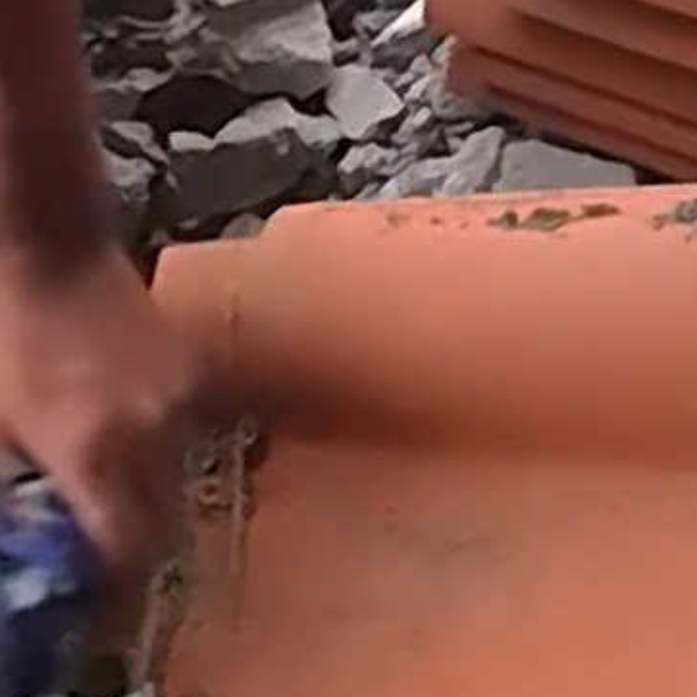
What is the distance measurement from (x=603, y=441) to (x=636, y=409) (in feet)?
0.061

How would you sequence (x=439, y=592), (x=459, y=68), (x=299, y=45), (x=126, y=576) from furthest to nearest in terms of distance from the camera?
(x=299, y=45)
(x=459, y=68)
(x=439, y=592)
(x=126, y=576)

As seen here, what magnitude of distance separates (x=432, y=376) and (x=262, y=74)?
1.508ft

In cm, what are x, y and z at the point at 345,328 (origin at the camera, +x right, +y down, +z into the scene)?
(-0.1, -0.8, 59.3)

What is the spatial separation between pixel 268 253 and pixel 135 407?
14.3 cm

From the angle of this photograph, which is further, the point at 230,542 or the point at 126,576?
the point at 230,542

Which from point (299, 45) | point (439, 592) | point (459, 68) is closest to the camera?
point (439, 592)

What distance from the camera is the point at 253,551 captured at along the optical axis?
577 mm

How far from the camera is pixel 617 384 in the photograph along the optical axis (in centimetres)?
55.9

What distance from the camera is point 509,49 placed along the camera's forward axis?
0.825 m

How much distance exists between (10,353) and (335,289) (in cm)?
16.6

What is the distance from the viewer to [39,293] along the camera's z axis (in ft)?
1.555

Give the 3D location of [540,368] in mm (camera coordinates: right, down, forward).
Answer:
(79, 9, 571)

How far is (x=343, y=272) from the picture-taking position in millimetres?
594

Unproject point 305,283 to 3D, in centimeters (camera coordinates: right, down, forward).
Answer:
(-1.8, -2.7, 59.7)

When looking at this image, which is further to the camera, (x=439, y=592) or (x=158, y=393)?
(x=439, y=592)

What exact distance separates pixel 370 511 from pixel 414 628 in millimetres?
54

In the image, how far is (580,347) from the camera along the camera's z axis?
56.5cm

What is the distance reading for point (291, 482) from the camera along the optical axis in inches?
22.98

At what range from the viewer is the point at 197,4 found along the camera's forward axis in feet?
3.220

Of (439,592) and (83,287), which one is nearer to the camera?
(83,287)

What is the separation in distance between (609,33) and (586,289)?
255 millimetres

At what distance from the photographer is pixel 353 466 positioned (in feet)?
1.910
